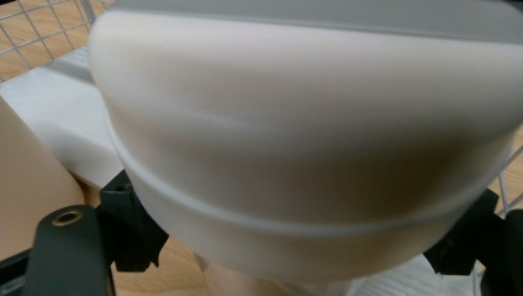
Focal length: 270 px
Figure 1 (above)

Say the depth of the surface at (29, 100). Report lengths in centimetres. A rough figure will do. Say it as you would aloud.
twenty-three centimetres
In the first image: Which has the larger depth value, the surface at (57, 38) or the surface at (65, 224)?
the surface at (57, 38)
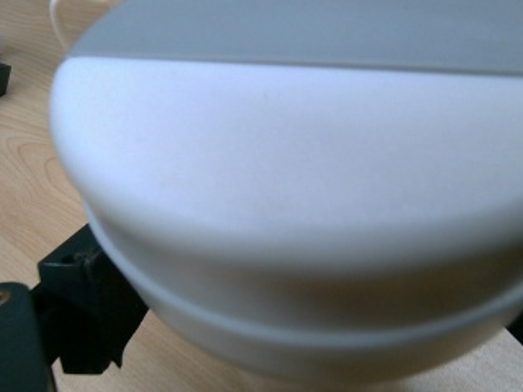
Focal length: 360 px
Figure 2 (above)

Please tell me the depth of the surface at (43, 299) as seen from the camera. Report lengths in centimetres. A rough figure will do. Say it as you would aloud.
seven centimetres
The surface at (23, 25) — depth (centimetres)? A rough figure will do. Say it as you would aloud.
thirty-six centimetres
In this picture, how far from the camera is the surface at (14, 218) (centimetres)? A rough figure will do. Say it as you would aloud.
twenty centimetres
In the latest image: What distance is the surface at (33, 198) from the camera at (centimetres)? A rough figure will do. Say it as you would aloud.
twenty centimetres
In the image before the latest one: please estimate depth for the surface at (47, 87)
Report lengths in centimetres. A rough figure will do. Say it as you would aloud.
twenty-five centimetres
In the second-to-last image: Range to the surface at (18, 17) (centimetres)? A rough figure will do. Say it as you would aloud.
forty centimetres
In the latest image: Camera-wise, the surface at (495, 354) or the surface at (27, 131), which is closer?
the surface at (495, 354)
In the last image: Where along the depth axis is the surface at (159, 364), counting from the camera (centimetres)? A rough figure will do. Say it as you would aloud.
fourteen centimetres
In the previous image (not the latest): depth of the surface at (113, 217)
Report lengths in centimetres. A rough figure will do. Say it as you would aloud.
seven centimetres
